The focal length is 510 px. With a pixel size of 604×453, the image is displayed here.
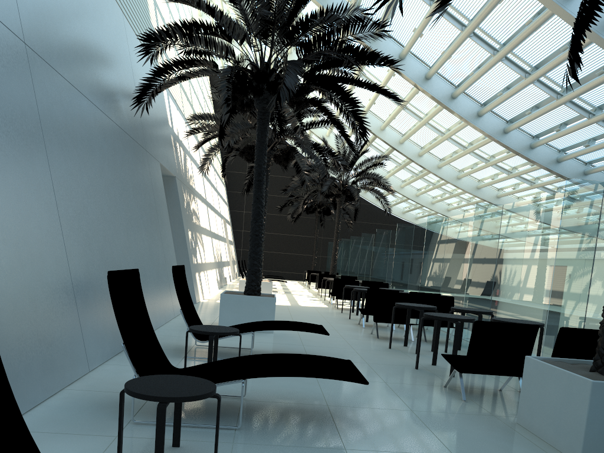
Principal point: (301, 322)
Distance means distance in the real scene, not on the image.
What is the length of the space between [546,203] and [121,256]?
6.35 metres

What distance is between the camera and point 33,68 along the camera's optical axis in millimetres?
5091

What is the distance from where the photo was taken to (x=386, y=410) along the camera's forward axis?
4884 mm

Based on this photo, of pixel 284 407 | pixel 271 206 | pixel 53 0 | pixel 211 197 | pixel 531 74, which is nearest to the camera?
pixel 284 407

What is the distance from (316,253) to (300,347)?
2360 cm

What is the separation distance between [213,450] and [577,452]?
8.91 feet

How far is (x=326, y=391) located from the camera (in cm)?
544

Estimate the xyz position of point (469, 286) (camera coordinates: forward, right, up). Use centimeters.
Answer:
(944, 307, 66)

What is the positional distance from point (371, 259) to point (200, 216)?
7.19 metres

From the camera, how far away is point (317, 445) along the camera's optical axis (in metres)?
3.81

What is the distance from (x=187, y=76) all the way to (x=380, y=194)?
14300 mm

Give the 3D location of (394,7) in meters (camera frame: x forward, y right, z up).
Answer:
(4.84, 0.87, 2.96)

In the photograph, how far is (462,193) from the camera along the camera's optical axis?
927 inches

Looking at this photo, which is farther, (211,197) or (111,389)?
(211,197)

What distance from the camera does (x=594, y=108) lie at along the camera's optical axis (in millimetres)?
12761

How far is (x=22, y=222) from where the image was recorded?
438 centimetres

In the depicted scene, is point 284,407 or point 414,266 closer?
point 284,407

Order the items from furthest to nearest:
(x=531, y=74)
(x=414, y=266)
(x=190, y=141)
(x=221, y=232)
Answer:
(x=221, y=232), (x=190, y=141), (x=414, y=266), (x=531, y=74)

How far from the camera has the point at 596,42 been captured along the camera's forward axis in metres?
9.63

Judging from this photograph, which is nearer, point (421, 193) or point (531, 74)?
point (531, 74)

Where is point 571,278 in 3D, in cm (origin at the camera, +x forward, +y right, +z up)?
(661, 346, 56)

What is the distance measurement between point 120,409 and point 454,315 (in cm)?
507

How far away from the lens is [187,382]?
3.29m
